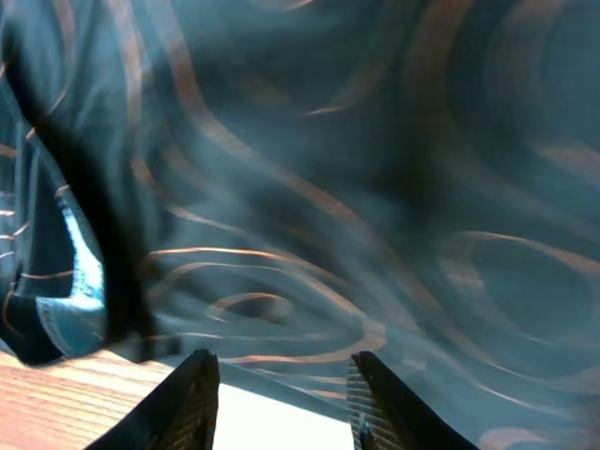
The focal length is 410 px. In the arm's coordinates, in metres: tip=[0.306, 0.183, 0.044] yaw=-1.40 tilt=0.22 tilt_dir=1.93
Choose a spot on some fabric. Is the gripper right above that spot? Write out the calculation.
Fabric: pixel (286, 183)
Where the gripper would land: (307, 279)
Gap right in the image ≈ -0.008 m
Gap up in the image ≈ 0.031 m
Image right, in the arm's axes = (cos(yaw), sin(yaw)) = (cos(-1.40), sin(-1.40)) = (0.170, -0.985)
Image up, in the arm's axes = (-sin(yaw), cos(yaw)) = (0.985, 0.170)
Move = gap right × image right + gap up × image up = -0.008 × (0.170, -0.985) + 0.031 × (0.985, 0.170) = (0.029, 0.013) m
Target = tip + move = (0.306, 0.183) + (0.029, 0.013) = (0.335, 0.196) m
Distance to move = √(0.029² + 0.013²) = 0.032 m
Lined up (within 0.02 m)? 0.032 ≥ 0.02, so no
